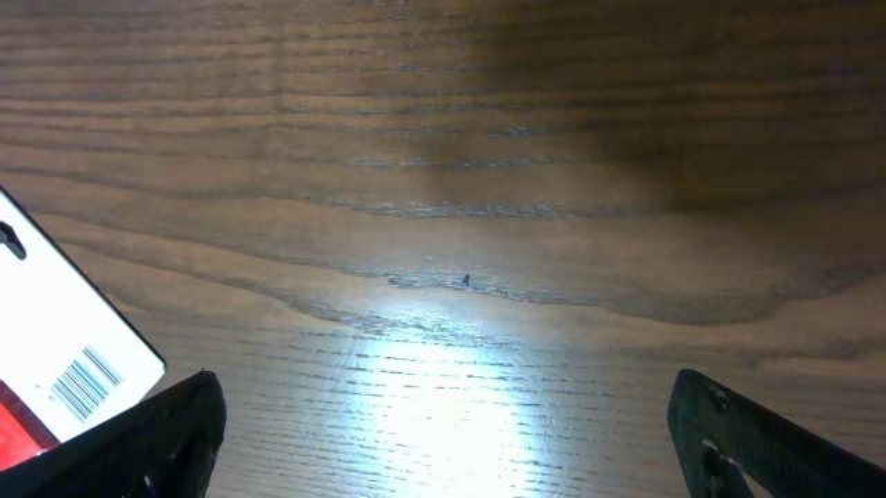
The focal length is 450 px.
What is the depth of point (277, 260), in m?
0.176
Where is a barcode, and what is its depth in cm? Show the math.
Pixel: (87, 381)
Endpoints: (68, 367), (102, 400)
Size in pixels = sqrt((102 - 68)^2 + (400 - 367)^2) = 47 px
Actual size: about 2.2 cm
Distance from the camera = focal length * actual size / size in pixels = 450 * 2.2 / 47 = 21.1 cm
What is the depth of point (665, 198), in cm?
14.1
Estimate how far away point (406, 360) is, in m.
0.171
